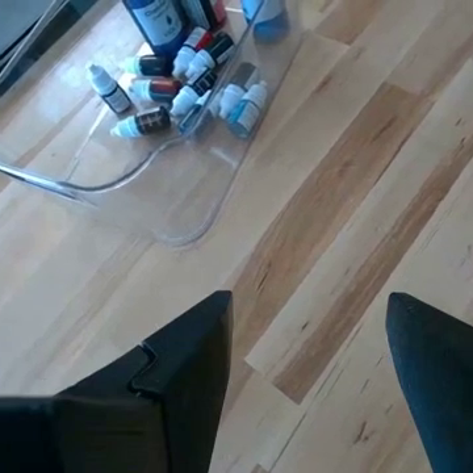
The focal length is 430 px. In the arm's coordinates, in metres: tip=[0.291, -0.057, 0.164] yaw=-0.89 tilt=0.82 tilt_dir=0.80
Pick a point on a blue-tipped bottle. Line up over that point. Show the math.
Blue-tipped bottle: at (270, 20)
Spot straight below the gripper: (331, 392)
Gap right in the image: about -0.032 m
Gap up in the image: about 0.286 m
Image right, in the arm's axes = (cos(yaw), sin(yaw)) = (cos(-0.89), sin(-0.89)) = (0.629, -0.777)
Image up, in the arm's axes = (-sin(yaw), cos(yaw)) = (0.777, 0.629)
Move = gap right * image right + gap up * image up = -0.032 * (0.629, -0.777) + 0.286 * (0.777, 0.629) = (0.202, 0.205) m
Goal = tip + move = (0.291, -0.057) + (0.202, 0.205) = (0.493, 0.148) m
Distance to move = sqrt(0.202^2 + 0.205^2) = 0.288 m
Lined up to begin with (within 0.02 m)? 0.288 >= 0.02, so no
